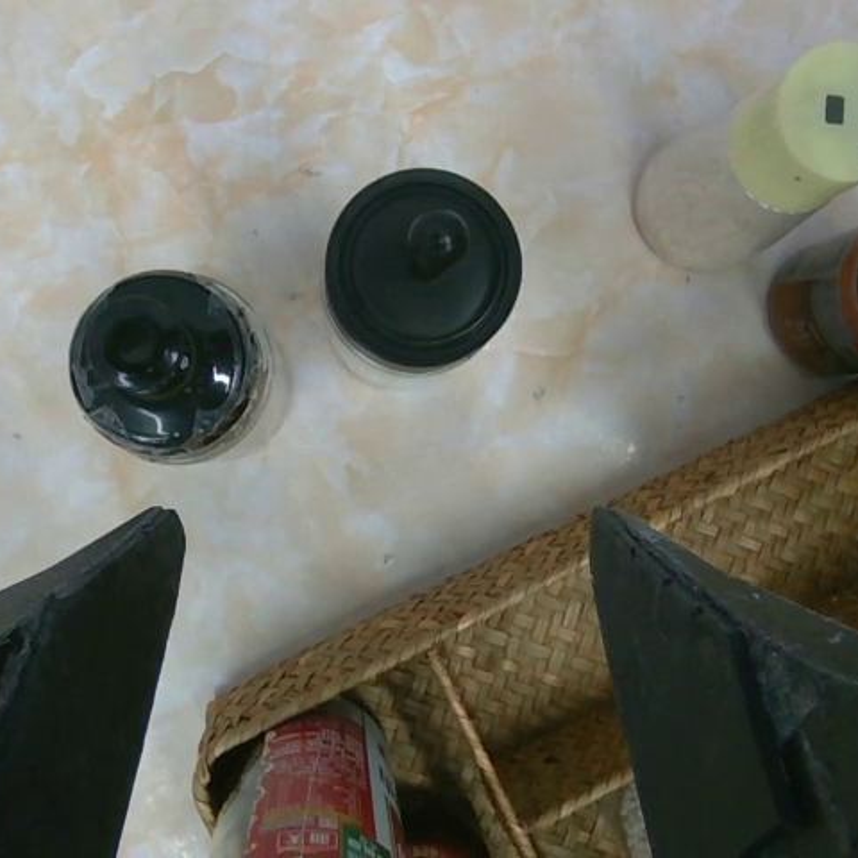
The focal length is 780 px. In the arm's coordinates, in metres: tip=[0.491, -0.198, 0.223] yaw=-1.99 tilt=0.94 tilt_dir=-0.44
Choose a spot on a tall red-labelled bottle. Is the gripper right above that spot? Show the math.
Tall red-labelled bottle: pixel (319, 787)
Going straight down, the gripper lands at: (364, 503)
Error right in the image ~ -0.015 m
Error up in the image ~ -0.084 m
Image right, in the arm's axes = (cos(yaw), sin(yaw)) = (cos(-1.99), sin(-1.99)) = (-0.407, -0.913)
Image up, in the arm's axes = (-sin(yaw), cos(yaw)) = (0.913, -0.407)
Move = error right * image right + error up * image up = -0.015 * (-0.407, -0.913) + (-0.084) * (0.913, -0.407) = (-0.071, 0.048) m
Target = tip + move = (0.491, -0.198) + (-0.071, 0.048) = (0.420, -0.150) m
Distance to move = sqrt((-0.071)**2 + 0.048**2) = 0.086 m
Lined up (within 0.02 m)? 0.086 >= 0.02, so no
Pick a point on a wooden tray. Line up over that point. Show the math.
Wooden tray: pixel (757, 519)
Going straight down, the gripper lands at: (364, 503)
Error right in the image ~ 0.182 m
Error up in the image ~ -0.006 m
Image right, in the arm's axes = (cos(yaw), sin(yaw)) = (cos(-1.99), sin(-1.99)) = (-0.407, -0.913)
Image up, in the arm's axes = (-sin(yaw), cos(yaw)) = (0.913, -0.407)
Move = error right * image right + error up * image up = 0.182 * (-0.407, -0.913) + (-0.006) * (0.913, -0.407) = (-0.080, -0.164) m
Target = tip + move = (0.491, -0.198) + (-0.080, -0.164) = (0.411, -0.362) m
Distance to move = sqrt((-0.080)**2 + (-0.164)**2) = 0.182 m
Already lined up (within 0.02 m)? 0.182 >= 0.02, so no
